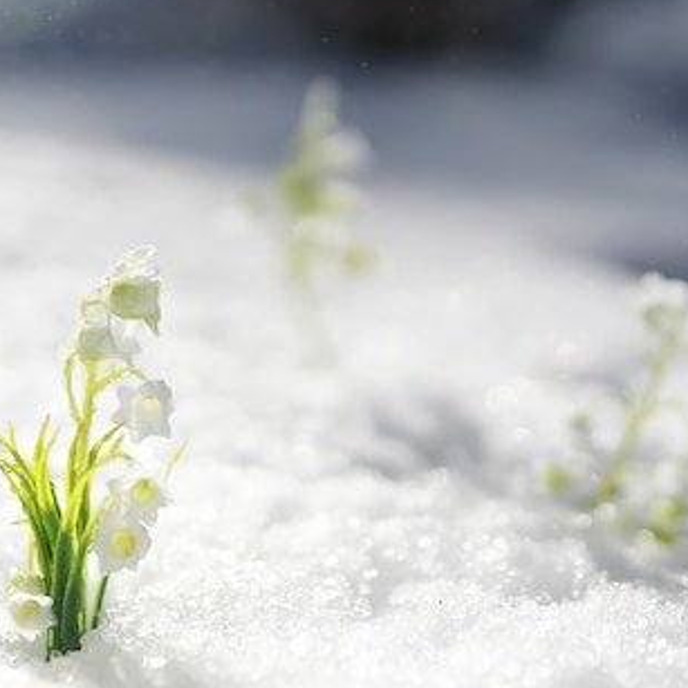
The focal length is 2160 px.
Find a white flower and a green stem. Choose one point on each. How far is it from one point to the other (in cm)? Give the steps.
White flower: at (135, 287), depth ≈ 53.3 cm
Green stem: at (637, 420), depth ≈ 71.9 cm
Gap in the image plane ≈ 16.9 cm
Depth gap = 71.9 − 53.3 = 18.6 cm
Distance = √(gap in the image plane² + depth gap²) = √(16.9² + 18.6²) = 25.1 cm
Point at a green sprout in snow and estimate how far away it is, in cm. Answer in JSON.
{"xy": [88, 458], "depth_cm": 56.8}
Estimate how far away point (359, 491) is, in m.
0.70
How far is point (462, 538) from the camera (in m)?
0.67
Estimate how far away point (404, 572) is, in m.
0.64
